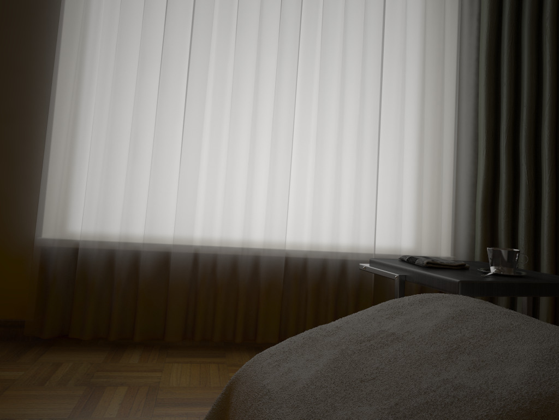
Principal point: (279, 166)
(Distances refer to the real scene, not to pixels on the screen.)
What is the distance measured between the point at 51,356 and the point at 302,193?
1.33 metres

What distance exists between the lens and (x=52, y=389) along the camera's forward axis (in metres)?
1.71

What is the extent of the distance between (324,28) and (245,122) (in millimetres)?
634

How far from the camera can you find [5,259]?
2.25 m

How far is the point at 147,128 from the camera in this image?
2.33 meters

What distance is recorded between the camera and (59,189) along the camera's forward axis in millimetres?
2215

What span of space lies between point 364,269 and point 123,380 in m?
1.00

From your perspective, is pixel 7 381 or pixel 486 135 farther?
pixel 486 135

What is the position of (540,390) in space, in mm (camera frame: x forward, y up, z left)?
(599, -278, -324)

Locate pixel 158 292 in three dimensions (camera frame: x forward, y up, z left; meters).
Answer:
(2.28, -0.60, 0.57)

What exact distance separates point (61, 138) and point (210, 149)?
0.69m

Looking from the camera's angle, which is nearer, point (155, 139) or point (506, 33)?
point (155, 139)

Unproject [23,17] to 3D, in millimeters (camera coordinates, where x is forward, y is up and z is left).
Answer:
(2339, 720, 1241)

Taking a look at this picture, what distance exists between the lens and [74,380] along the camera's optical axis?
180 centimetres

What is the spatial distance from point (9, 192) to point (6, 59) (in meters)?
0.64

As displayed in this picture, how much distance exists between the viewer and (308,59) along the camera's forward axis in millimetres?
2458

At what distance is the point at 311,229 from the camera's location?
7.86 ft

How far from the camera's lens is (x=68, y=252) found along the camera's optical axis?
7.30ft

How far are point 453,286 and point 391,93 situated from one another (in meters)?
1.39

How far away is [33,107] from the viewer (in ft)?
7.60

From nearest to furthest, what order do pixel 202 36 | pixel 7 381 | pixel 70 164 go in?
pixel 7 381 → pixel 70 164 → pixel 202 36

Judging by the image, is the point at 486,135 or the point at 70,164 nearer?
the point at 70,164

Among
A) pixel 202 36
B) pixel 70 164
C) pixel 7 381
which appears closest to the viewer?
pixel 7 381
